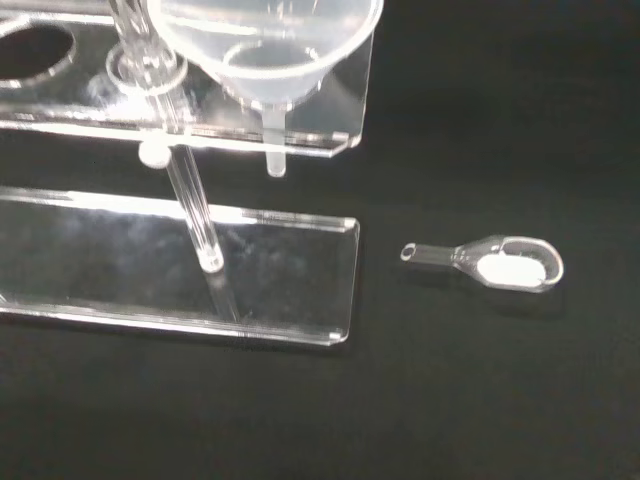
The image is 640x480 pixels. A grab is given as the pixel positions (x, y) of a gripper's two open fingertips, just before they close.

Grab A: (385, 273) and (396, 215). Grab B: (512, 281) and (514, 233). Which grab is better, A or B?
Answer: B

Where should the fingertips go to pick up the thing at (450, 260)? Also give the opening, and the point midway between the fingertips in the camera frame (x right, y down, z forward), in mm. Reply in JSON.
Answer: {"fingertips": [[477, 282], [484, 236]], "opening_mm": 40, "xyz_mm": [110, 13, 426]}

